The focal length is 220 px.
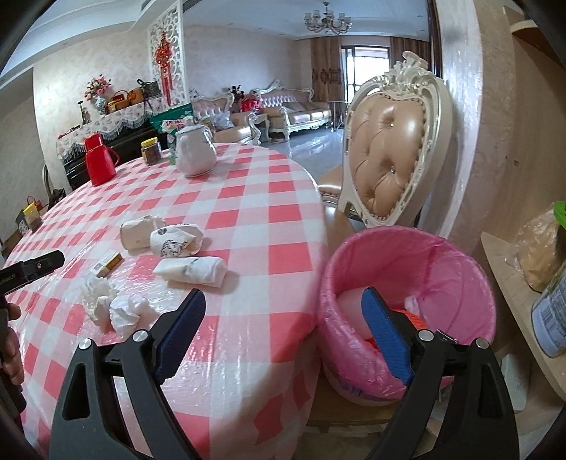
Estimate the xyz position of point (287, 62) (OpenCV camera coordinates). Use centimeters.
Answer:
(5.4, -419.9, 415.6)

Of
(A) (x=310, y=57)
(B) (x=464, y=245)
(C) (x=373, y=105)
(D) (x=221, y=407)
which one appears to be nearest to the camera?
(D) (x=221, y=407)

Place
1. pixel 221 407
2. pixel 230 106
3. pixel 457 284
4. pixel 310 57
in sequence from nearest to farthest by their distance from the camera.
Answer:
pixel 221 407
pixel 457 284
pixel 230 106
pixel 310 57

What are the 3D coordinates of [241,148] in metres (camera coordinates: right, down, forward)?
(-0.169, -0.329, 0.787)

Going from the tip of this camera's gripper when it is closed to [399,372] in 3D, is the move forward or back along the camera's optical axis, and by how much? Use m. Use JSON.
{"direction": "back", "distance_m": 0.069}

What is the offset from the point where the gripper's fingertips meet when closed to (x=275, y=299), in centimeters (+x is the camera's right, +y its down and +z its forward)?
(-1.2, 3.8, 10.9)

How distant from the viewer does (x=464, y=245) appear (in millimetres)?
315

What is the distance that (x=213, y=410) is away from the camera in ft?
0.447

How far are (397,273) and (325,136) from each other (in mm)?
4675

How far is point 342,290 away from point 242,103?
13.004ft

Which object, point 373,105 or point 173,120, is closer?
point 373,105

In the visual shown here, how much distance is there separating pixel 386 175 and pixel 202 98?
3506mm

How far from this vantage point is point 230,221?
0.375m

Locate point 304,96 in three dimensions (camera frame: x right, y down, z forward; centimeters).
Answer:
(47.6, -353.6, 480.0)

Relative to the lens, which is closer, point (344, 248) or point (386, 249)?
point (344, 248)

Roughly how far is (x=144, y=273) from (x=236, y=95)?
4020 mm

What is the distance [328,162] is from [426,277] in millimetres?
2997

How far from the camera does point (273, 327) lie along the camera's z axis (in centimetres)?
20.9

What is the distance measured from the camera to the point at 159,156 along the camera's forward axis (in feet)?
2.580

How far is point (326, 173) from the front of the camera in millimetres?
1297

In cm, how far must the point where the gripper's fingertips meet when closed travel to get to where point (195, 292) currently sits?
5.4

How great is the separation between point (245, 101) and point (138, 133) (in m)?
2.031

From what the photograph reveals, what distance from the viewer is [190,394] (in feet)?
0.484

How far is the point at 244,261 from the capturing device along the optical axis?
11.47 inches

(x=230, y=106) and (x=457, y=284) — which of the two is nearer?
(x=457, y=284)

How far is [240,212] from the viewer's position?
1.296ft

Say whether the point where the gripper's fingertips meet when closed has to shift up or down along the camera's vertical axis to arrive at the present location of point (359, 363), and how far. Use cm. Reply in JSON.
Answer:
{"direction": "down", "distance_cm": 7.3}
